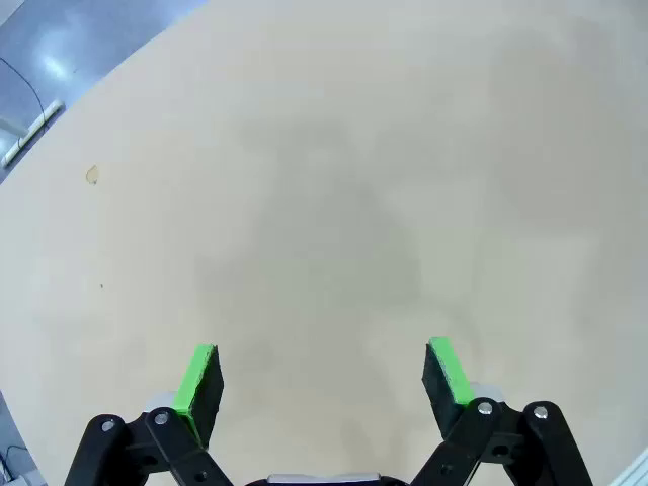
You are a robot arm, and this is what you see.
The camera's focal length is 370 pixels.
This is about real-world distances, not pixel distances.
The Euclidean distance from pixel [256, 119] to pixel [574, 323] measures 12 inches.
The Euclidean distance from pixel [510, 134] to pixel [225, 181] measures 9 inches.
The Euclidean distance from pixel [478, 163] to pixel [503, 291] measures 4 inches.
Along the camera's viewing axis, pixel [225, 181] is 11 inches out.
